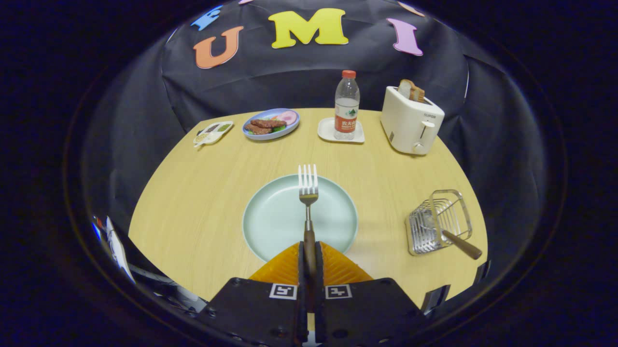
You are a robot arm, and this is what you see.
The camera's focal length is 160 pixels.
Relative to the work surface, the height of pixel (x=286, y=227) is 0.0 cm.
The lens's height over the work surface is 27.4 cm.
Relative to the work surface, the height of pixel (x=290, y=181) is 1.7 cm.
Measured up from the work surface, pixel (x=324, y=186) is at 1.7 cm.
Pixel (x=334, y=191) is 1.8 cm above the work surface.
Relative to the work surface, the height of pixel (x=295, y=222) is 0.0 cm.
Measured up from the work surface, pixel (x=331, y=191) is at 1.6 cm.
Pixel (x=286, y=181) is 1.9 cm above the work surface.
